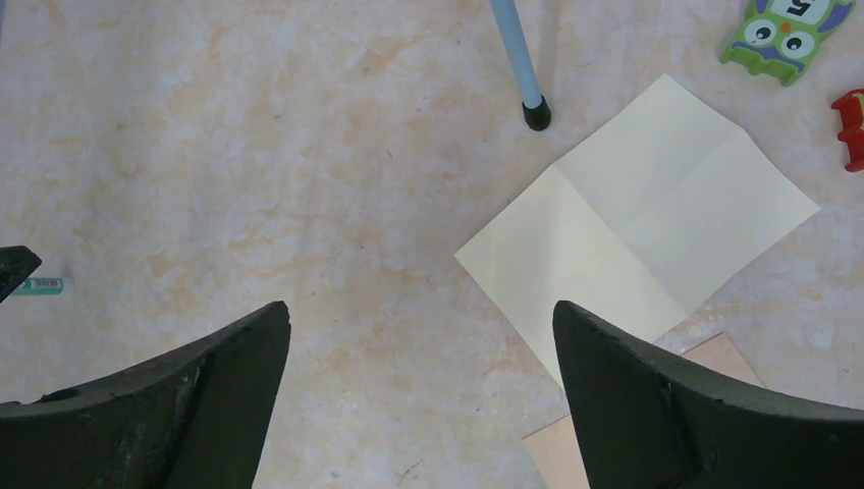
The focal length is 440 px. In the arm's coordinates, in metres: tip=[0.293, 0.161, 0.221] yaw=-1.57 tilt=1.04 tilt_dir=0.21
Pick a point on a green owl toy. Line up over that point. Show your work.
Green owl toy: at (785, 36)
Spot straight below the gripper: (512, 308)
Offset right in the image ≈ 0.183 m
Offset up in the image ≈ 0.176 m
Image right, in the arm's axes = (cos(yaw), sin(yaw)) = (cos(-1.57), sin(-1.57)) = (0.001, -1.000)
Image up, in the arm's axes = (-sin(yaw), cos(yaw)) = (1.000, 0.001)
Move = offset right × image right + offset up × image up = 0.183 × (0.001, -1.000) + 0.176 × (1.000, 0.001) = (0.176, -0.183) m
New position = tip + move = (0.293, 0.161) + (0.176, -0.183) = (0.469, -0.022) m
Length of the move = √(0.176² + (-0.183)²) = 0.254 m
Already lined up (within 0.02 m)? 0.254 ≥ 0.02, so no
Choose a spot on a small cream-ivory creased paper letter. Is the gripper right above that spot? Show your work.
Small cream-ivory creased paper letter: at (632, 219)
Spot straight below the gripper: (512, 308)
Offset right in the image ≈ 0.088 m
Offset up in the image ≈ 0.065 m
Image right, in the arm's axes = (cos(yaw), sin(yaw)) = (cos(-1.57), sin(-1.57)) = (0.001, -1.000)
Image up, in the arm's axes = (-sin(yaw), cos(yaw)) = (1.000, 0.001)
Move = offset right × image right + offset up × image up = 0.088 × (0.001, -1.000) + 0.065 × (1.000, 0.001) = (0.065, -0.088) m
New position = tip + move = (0.293, 0.161) + (0.065, -0.088) = (0.358, 0.073) m
Length of the move = √(0.065² + (-0.088)²) = 0.109 m
Lined up (within 0.02 m)? 0.109 ≥ 0.02, so no
